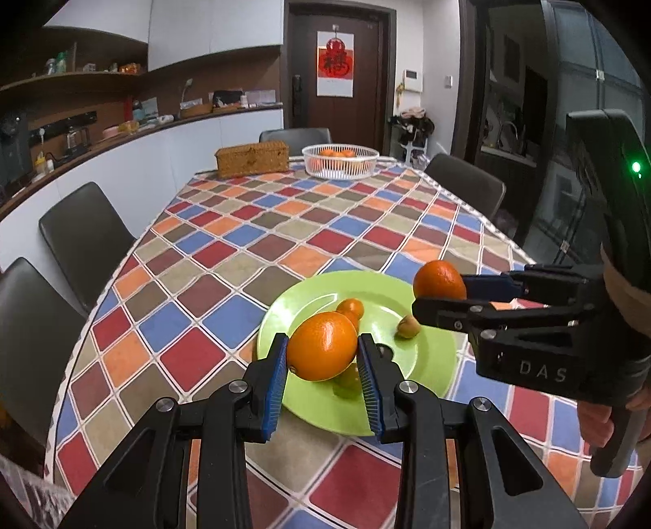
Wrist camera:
the glossy orange at (322,348) width (real)	3.5 centimeters
farther one between the glossy orange at (322,348) and the wicker box	the wicker box
the green plate depth value	24.6 centimeters
spatial distance the white basket at (330,168) to the glossy orange at (322,348)	75.7 centimeters
